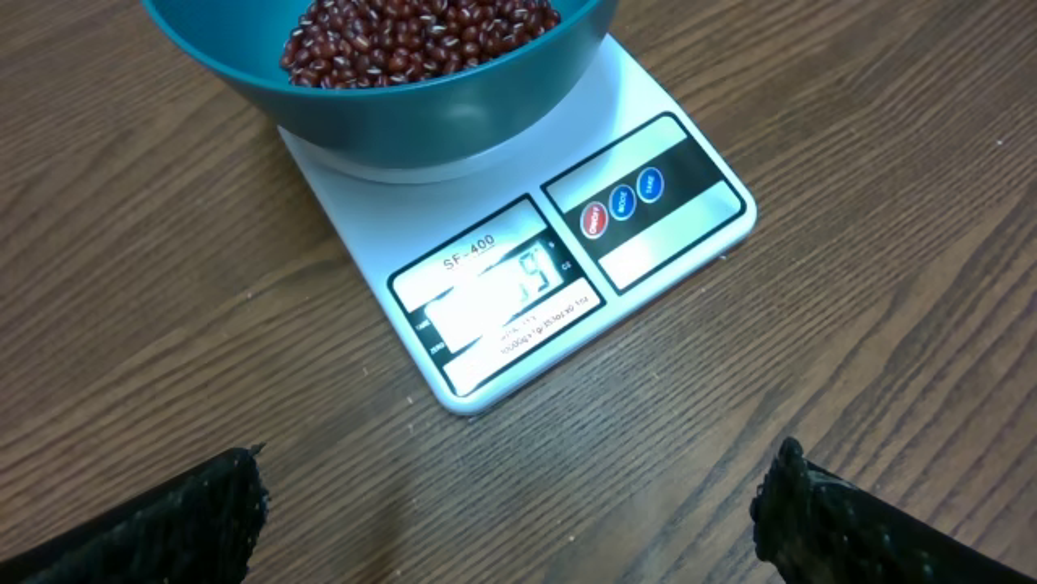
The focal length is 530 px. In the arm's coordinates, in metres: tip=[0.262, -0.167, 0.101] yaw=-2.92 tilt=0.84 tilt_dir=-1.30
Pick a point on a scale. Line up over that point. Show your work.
Scale: at (520, 242)
Spot straight below the gripper: (531, 494)
Gap right in the picture ~ -0.003 m
Gap up in the picture ~ 0.094 m
Picture right, in the arm's axes = (cos(yaw), sin(yaw)) = (cos(-2.92), sin(-2.92)) = (-0.976, -0.220)
Picture up, in the arm's axes = (-sin(yaw), cos(yaw)) = (0.220, -0.976)
Move = gap right * picture right + gap up * picture up = -0.003 * (-0.976, -0.220) + 0.094 * (0.220, -0.976) = (0.024, -0.091) m
Target = tip + move = (0.262, -0.167) + (0.024, -0.091) = (0.286, -0.258) m
Length of the move = sqrt(0.024**2 + (-0.091)**2) = 0.094 m
Lined up already (within 0.02 m)? 0.094 >= 0.02, so no
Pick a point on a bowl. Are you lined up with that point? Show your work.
Bowl: at (430, 122)
Spot straight below the gripper: (531, 494)
Gap right in the picture ~ -0.026 m
Gap up in the picture ~ 0.097 m
Picture right, in the arm's axes = (cos(yaw), sin(yaw)) = (cos(-2.92), sin(-2.92)) = (-0.976, -0.220)
Picture up, in the arm's axes = (-sin(yaw), cos(yaw)) = (0.220, -0.976)
Move = gap right * picture right + gap up * picture up = -0.026 * (-0.976, -0.220) + 0.097 * (0.220, -0.976) = (0.047, -0.089) m
Target = tip + move = (0.262, -0.167) + (0.047, -0.089) = (0.309, -0.256) m
Length of the move = sqrt(0.047**2 + (-0.089)**2) = 0.101 m
Lined up (within 0.02 m)? 0.101 >= 0.02, so no
